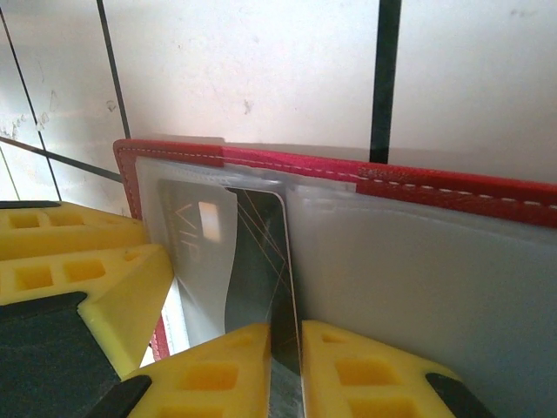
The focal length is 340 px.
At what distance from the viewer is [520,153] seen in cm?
5.3

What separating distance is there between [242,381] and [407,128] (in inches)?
2.16

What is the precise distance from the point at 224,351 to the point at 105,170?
0.371 feet

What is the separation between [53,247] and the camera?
110mm

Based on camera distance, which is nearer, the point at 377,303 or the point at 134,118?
the point at 377,303

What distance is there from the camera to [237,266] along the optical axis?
0.099 meters

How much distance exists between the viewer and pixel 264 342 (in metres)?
0.078

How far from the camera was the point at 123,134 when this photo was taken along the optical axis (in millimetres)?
131

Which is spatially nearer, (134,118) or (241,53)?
(241,53)

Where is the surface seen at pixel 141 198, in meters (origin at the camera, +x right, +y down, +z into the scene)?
(-0.049, -0.005, 0.124)

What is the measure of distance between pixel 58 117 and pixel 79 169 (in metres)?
0.026

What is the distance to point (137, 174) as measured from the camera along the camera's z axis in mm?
121

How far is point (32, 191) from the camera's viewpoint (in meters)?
0.241

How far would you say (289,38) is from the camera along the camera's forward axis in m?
0.072

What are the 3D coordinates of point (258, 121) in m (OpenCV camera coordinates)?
(-0.005, -0.023, 0.085)

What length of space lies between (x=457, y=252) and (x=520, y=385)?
1.08 inches

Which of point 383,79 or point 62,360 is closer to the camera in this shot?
point 383,79
